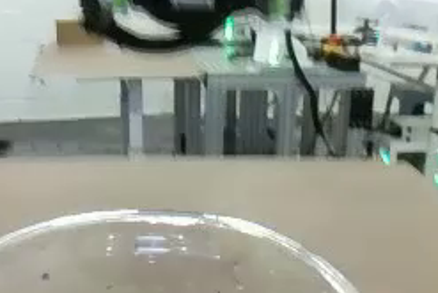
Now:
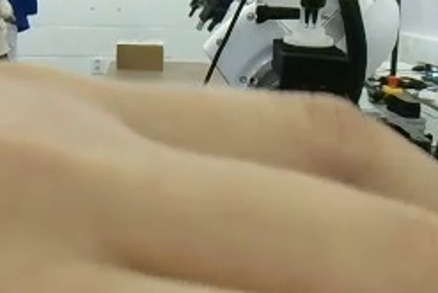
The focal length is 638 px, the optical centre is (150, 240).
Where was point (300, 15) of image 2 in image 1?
out of view
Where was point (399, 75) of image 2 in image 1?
[339, 34]
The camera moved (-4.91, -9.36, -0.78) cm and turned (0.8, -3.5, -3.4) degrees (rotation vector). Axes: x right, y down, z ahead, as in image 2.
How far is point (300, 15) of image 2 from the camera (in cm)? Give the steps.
Same point in image 1: out of view, so can't triangulate
Depth ≈ 46.6 cm
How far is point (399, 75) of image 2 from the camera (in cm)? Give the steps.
Same point in image 1: (339, 34)
Lens distortion: too large to triangulate
Depth ≈ 264.9 cm
